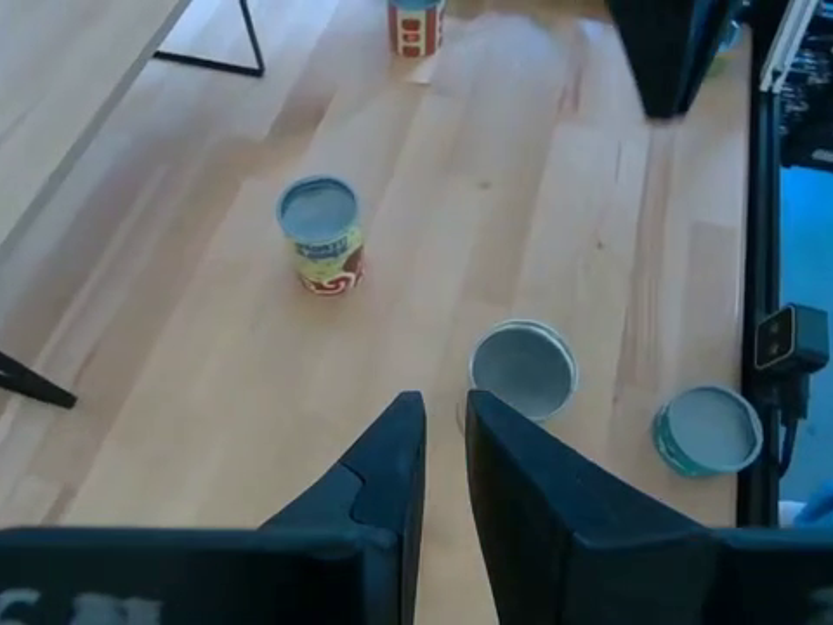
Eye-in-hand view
> Tell me which of the yellow-green can seen at (318, 205) and the pink-labelled can seen at (413, 46) is more distant from the lens.
the pink-labelled can
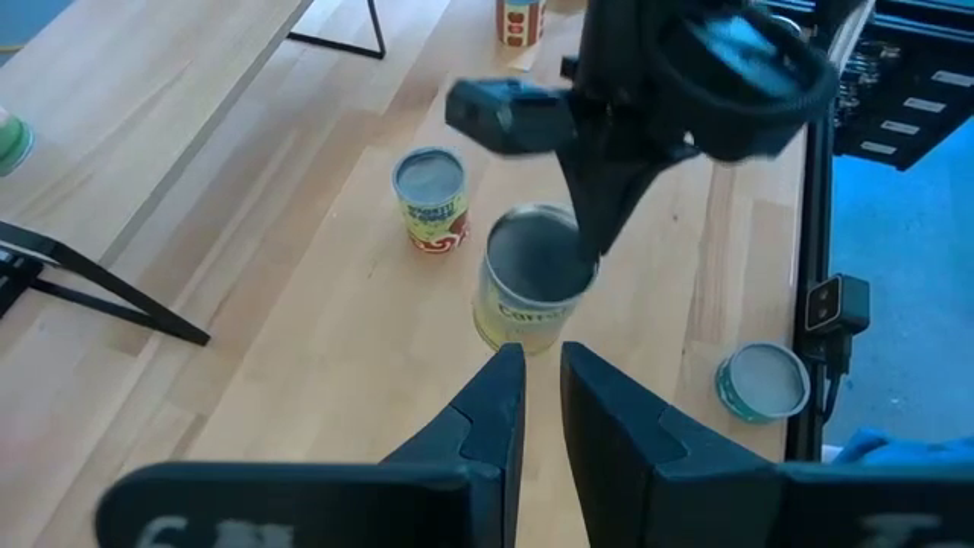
> Tell me which of the black frame rail seen at (35, 251) and the yellow-green can seen at (428, 174) is more distant from the lens.
the yellow-green can
